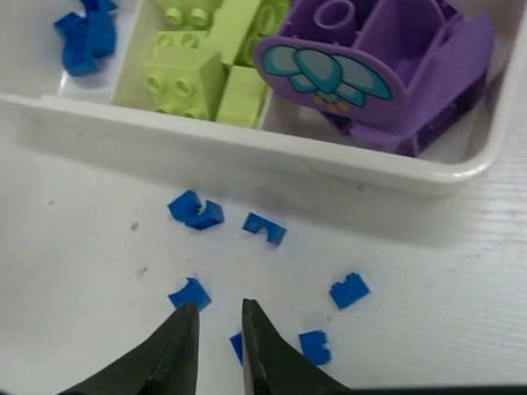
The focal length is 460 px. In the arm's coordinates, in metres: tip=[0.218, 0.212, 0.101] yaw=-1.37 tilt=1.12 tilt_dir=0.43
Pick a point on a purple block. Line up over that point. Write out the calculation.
Purple block: at (380, 54)
Going straight down, the gripper lands at: (296, 319)
Gap right in the image ~ 0.055 m
Gap up in the image ~ 0.085 m
Image right, in the arm's axes = (cos(yaw), sin(yaw)) = (cos(-1.37), sin(-1.37)) = (0.199, -0.980)
Image up, in the arm's axes = (-sin(yaw), cos(yaw)) = (0.980, 0.199)
Move = gap right * image right + gap up * image up = 0.055 * (0.199, -0.980) + 0.085 * (0.980, 0.199) = (0.094, -0.037) m
New position = tip + move = (0.218, 0.212) + (0.094, -0.037) = (0.312, 0.175) m
Distance to move = sqrt(0.094**2 + (-0.037)**2) = 0.101 m
Already lined up (within 0.02 m)? 0.101 >= 0.02, so no
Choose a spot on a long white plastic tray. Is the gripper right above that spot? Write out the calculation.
Long white plastic tray: at (14, 58)
Going straight down, the gripper lands at: (296, 319)
Gap right in the image ~ -0.155 m
Gap up in the image ~ 0.157 m
Image right, in the arm's axes = (cos(yaw), sin(yaw)) = (cos(-1.37), sin(-1.37)) = (0.199, -0.980)
Image up, in the arm's axes = (-sin(yaw), cos(yaw)) = (0.980, 0.199)
Move = gap right * image right + gap up * image up = -0.155 * (0.199, -0.980) + 0.157 * (0.980, 0.199) = (0.123, 0.183) m
New position = tip + move = (0.218, 0.212) + (0.123, 0.183) = (0.341, 0.395) m
Distance to move = sqrt(0.123**2 + 0.183**2) = 0.220 m
Lined up (within 0.02 m)? 0.220 >= 0.02, so no
